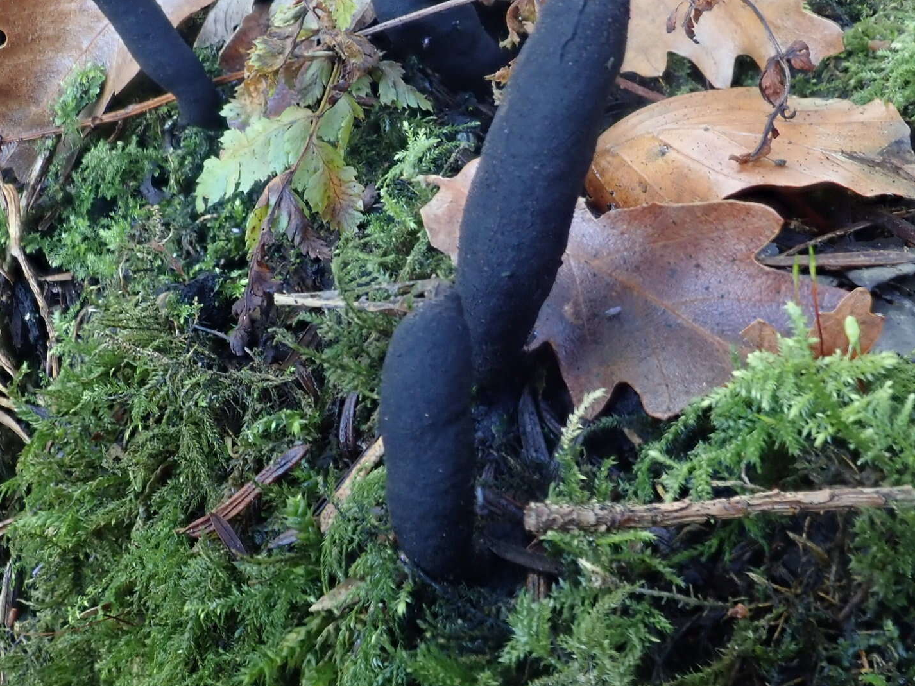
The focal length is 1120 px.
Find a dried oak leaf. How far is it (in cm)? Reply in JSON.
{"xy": [663, 294], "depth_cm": 17.6}
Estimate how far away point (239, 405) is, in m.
0.193
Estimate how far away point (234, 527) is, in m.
0.183
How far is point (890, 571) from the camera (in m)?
0.144
